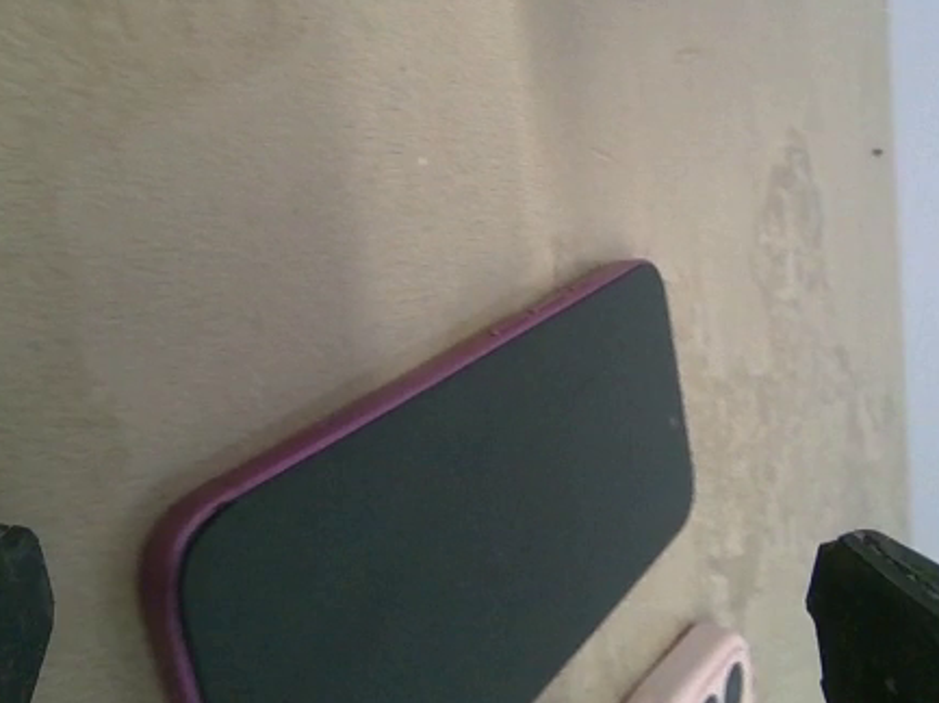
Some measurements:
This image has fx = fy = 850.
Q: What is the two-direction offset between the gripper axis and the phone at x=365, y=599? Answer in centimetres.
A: It's 1.0 cm to the left and 3.0 cm down in the gripper's frame.
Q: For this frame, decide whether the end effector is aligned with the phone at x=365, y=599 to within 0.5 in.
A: No.
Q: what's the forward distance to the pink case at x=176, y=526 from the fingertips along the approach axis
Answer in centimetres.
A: 1.3 cm more.
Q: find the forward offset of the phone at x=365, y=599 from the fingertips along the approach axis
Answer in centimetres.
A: Something like 2.5 cm.
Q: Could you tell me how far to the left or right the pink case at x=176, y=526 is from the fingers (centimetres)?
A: 3.2 cm to the left.
